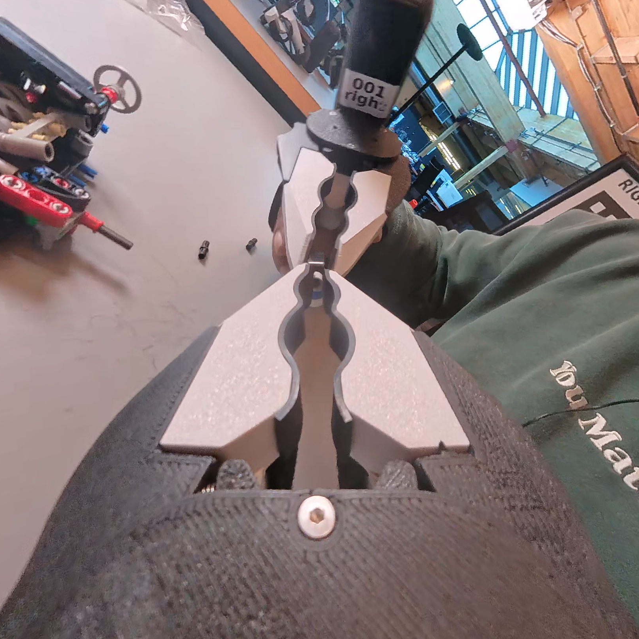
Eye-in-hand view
1. What's the camera depth reading for point (340, 111)?
Options: 14.5 centimetres | 23.6 centimetres | 8.9 centimetres | 5.4 centimetres
23.6 centimetres
2. In terms of distance to the camera, which is greater: point (590, 42) or point (426, 375)?
Options: point (426, 375) | point (590, 42)
point (590, 42)
3. What depth would a depth sensor at the camera report for point (457, 451)?
Options: 6.6 centimetres | 3.6 centimetres
6.6 centimetres
4. How far into the scene is point (304, 441), counting from the camera?
Options: 20.0 centimetres | 11.3 centimetres
20.0 centimetres
5. Distance between point (340, 111) and point (304, 441) please
Options: 15.8 centimetres | 24.0 centimetres
24.0 centimetres
6. From the camera's point of view, which is nearer: point (609, 66) or point (194, 161)?
Options: point (609, 66) | point (194, 161)
point (194, 161)
